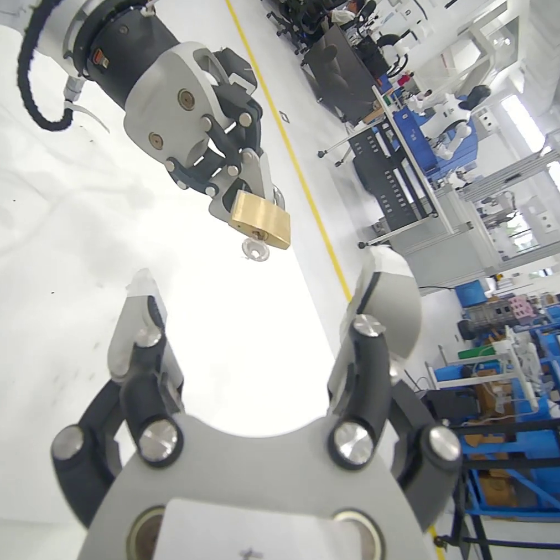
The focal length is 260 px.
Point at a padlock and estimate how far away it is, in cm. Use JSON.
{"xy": [260, 219], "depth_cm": 19.2}
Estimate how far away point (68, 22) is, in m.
0.14
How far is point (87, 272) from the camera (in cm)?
28.3
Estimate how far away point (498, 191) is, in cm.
218.8
